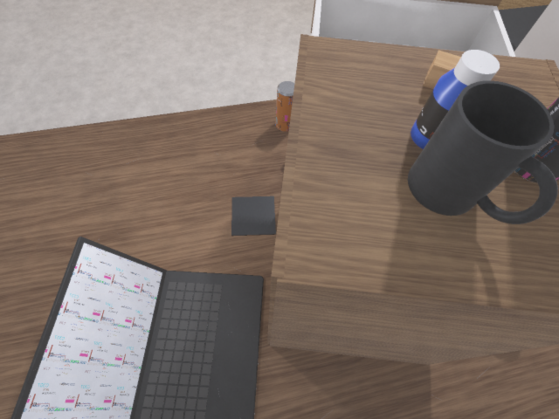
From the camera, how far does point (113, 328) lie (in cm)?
57.4

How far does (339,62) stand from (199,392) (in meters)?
0.586

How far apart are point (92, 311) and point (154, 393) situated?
0.615 feet

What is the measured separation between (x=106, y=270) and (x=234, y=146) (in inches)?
17.73

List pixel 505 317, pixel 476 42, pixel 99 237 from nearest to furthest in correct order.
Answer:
1. pixel 505 317
2. pixel 476 42
3. pixel 99 237

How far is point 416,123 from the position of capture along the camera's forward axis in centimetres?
33.4

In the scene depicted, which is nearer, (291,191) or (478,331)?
(291,191)

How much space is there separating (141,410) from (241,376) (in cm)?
18.1

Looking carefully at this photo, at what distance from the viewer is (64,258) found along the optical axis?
717 millimetres

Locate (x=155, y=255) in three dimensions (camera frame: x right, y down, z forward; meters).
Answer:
(-0.276, 0.102, 0.729)

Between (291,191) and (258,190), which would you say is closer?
(291,191)

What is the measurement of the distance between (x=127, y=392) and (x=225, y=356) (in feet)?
0.571

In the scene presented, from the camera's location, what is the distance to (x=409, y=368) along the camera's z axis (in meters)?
0.639

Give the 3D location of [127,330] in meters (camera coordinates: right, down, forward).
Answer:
(-0.275, 0.219, 0.596)

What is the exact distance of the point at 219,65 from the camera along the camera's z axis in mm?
2104

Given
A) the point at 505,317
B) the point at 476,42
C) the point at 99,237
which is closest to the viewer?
the point at 505,317

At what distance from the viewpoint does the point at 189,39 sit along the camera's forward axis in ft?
7.278

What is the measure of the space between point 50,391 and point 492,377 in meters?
0.762

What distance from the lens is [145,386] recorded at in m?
0.596

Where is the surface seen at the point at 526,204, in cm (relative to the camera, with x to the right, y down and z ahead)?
(23.2, -0.5, 30.9)

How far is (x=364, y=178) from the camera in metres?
0.316

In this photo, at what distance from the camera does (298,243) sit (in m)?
0.281
